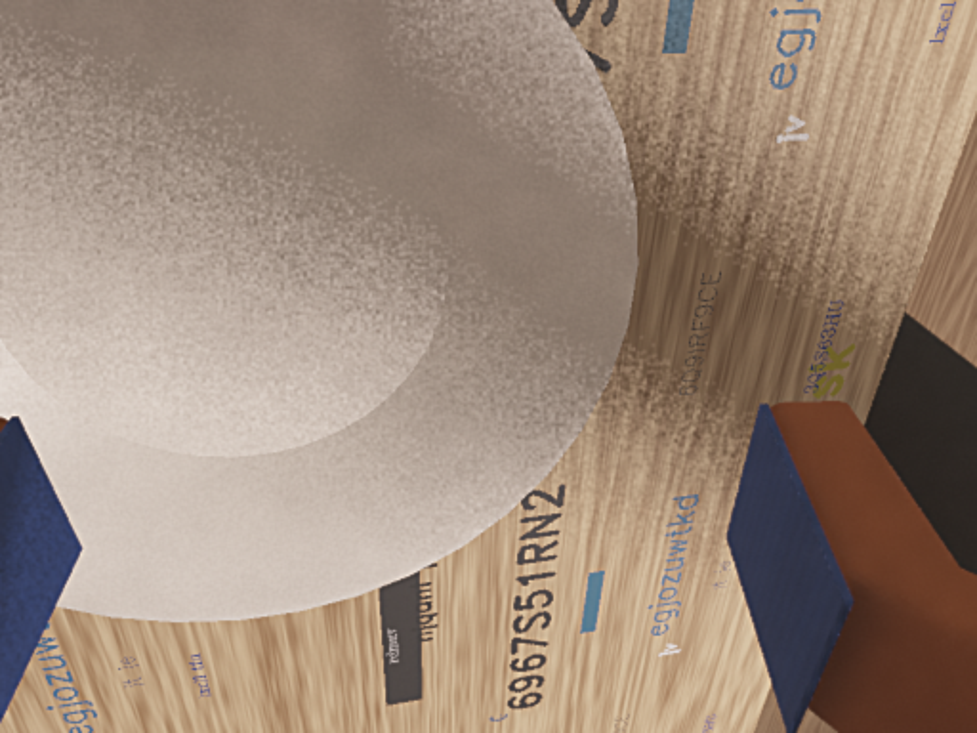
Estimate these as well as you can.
Left or right of the claw is the plate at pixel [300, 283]? Answer in JSON.
=> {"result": "left"}
Left or right of the claw is the spot at pixel [132, 230]? Answer in JSON.
=> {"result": "left"}
Left or right of the claw is the spot at pixel [720, 657]? Answer in JSON.
=> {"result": "right"}
Left or right of the claw is the spot at pixel [14, 344]? Answer in JSON.
=> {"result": "left"}
how far till the fingertips are even with the spot at pixel [132, 230]
Report lengths in inches. Round it. Answer in JSON.
=> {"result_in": 2}
Along the gripper's forward direction, how far do the fingertips have left to the spot at pixel [720, 657]? Report lengths in inches. Round it. Answer in JSON.
=> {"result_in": 3}
